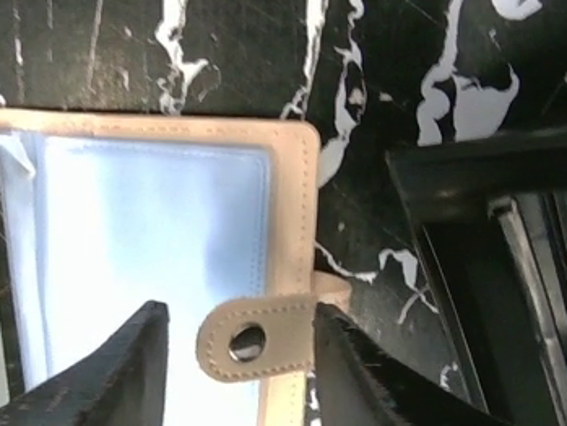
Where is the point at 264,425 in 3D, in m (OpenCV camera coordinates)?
(-0.006, 0.062, 0.184)

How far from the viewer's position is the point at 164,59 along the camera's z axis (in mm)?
164

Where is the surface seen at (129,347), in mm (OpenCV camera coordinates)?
(-28, 24, 112)

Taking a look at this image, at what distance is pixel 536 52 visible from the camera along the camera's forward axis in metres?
0.16

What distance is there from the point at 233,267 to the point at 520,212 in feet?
0.26

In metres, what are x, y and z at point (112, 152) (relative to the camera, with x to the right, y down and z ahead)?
(-0.046, -0.016, 0.169)

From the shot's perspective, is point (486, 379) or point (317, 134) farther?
point (317, 134)

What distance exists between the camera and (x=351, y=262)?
0.576 ft

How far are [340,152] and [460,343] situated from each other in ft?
0.19

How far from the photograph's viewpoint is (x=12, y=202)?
0.547 ft

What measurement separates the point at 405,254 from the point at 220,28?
0.251 feet

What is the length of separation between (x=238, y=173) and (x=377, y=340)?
0.06 metres

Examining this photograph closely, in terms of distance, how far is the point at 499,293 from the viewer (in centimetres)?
13.2

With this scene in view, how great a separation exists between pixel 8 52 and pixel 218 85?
5.7 centimetres

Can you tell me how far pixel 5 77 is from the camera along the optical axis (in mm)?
168

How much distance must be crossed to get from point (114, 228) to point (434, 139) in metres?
0.09

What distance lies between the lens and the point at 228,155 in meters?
0.17

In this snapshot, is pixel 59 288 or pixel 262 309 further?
pixel 59 288

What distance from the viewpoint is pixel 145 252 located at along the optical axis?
0.18m

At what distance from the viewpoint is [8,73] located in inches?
6.61
